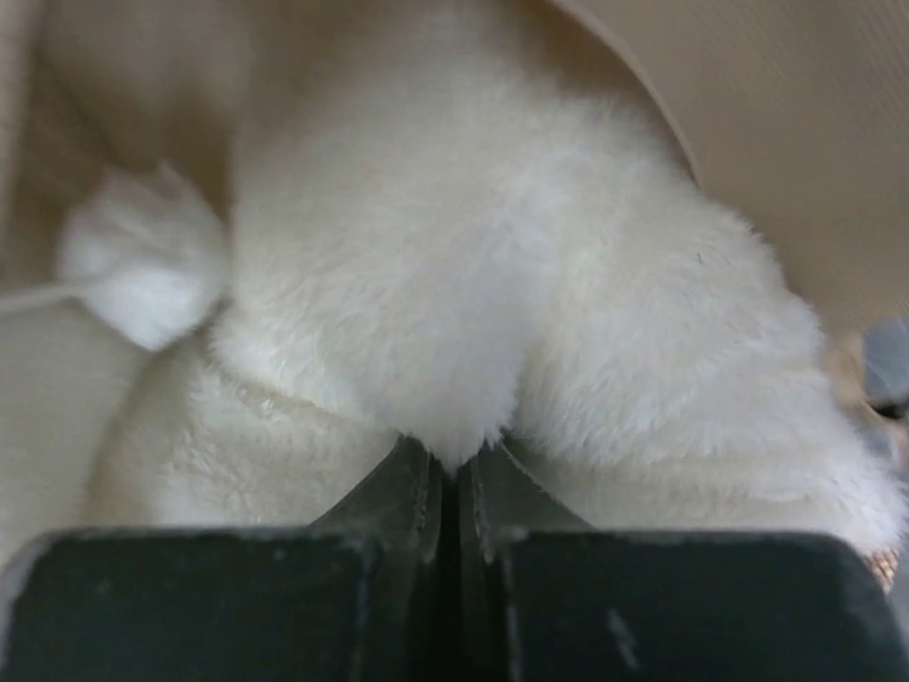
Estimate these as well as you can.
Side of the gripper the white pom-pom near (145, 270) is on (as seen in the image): left
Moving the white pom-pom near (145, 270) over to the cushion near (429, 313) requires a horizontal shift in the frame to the right.
